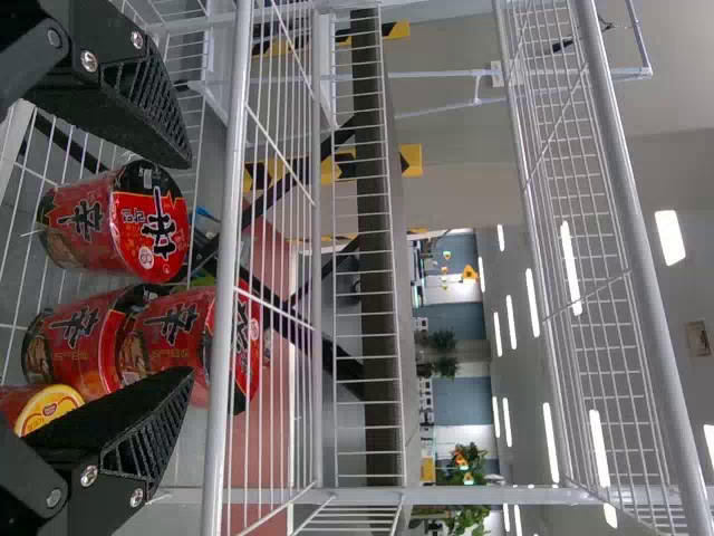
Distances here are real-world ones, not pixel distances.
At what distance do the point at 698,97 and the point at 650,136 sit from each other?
22.3cm

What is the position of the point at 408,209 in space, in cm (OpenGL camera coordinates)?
(22.4, 26.8, -211.0)

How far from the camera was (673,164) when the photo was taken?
1.752 meters

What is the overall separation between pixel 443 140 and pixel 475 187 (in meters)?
0.291

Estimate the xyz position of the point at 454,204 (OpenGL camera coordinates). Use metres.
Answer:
(0.434, 0.284, -2.066)

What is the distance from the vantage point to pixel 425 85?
1.798 meters

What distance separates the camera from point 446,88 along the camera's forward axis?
69.96 inches

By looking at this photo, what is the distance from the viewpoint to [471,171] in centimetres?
175.9

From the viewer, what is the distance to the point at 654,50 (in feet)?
5.452

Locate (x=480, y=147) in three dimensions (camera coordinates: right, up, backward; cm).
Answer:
(45.1, 44.9, -167.5)

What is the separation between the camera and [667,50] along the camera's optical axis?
165.2 cm

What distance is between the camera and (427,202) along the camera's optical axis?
203.1 cm

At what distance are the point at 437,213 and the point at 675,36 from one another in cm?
114.7

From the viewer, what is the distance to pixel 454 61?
180.6 cm

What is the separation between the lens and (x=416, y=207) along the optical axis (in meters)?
2.083

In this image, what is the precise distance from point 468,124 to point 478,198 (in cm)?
39.9
